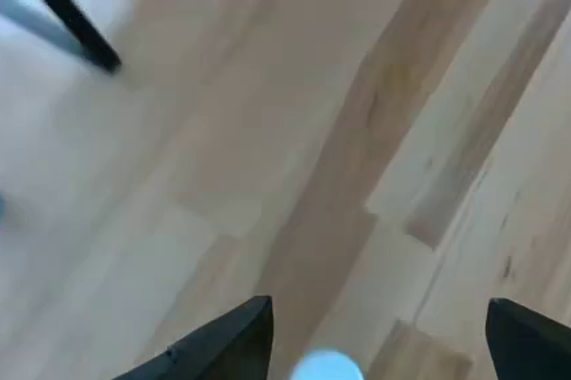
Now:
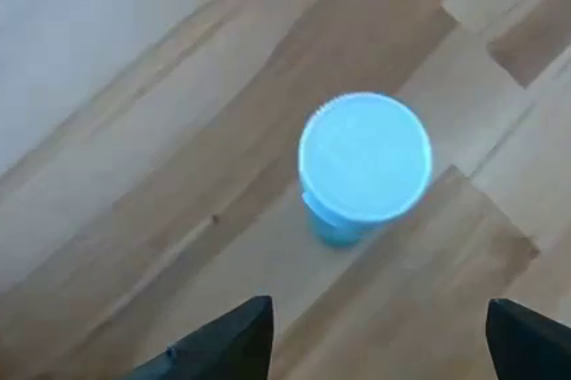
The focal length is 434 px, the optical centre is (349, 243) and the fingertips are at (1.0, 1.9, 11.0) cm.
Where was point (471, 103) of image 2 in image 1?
[400, 271]
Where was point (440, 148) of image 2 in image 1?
[386, 309]
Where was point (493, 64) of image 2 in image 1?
[408, 238]
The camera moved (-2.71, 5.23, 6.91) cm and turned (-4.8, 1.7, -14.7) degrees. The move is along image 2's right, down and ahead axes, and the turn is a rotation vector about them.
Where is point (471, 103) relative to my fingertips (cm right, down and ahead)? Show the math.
Match in image 1: (400, 271)
Lens distortion: small
Corrected for the turn = (400, 271) rotated by (4.8, -1.7, 14.7) degrees = (383, 245)
Parallax in y = 245 − 103 = 142 px
Pixels from centre = 245 − 243 = 2 px
Depth = (focal length × move down − pixels from centre × move ahead) ÷ parallax = (434 × 5.23 − 2 × 6.91) ÷ 142 = (2269.82 − 13.82) ÷ 142 = 2256 ÷ 142 = 15.9 cm
Right of the camera = (x − centre x) × depth ÷ focal length = (471 − 349) × 15.9 ÷ 434 = 4.5 cm
Down from the camera = (y − centre y) × depth ÷ focal length = (103 − 243) × 15.9 ÷ 434 = -5.1 cm
Offset = (right, down, depth) − fingertips = (4.5, -5.1, 15.9) − (1.0, 1.9, 11.0) = (3.5, -7.0, 4.9) cm
Between the fingers? no
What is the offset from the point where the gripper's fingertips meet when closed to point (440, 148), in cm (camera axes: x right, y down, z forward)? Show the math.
Match in image 1: (386, 309)
Lens distortion: small
Corrected for the turn = (386, 309) rotated by (4.8, -1.7, 14.7) degrees = (360, 278)
Parallax in y = 278 − 148 = 130 px
Pixels from centre = 278 − 243 = 35 px
Depth = (focal length × move down − pixels from centre × move ahead) ÷ parallax = (434 × 5.23 − 35 × 6.91) ÷ 130 = (2269.82 − 241.85) ÷ 130 = 2027.97 ÷ 130 = 15.6 cm
Right of the camera = (x − centre x) × depth ÷ focal length = (440 − 349) × 15.6 ÷ 434 = 3.3 cm
Down from the camera = (y − centre y) × depth ÷ focal length = (148 − 243) × 15.6 ÷ 434 = -3.4 cm
Offset = (right, down, depth) − fingertips = (3.3, -3.4, 15.6) − (1.0, 1.9, 11.0) = (2.3, -5.3, 4.6) cm
Between the fingers? no
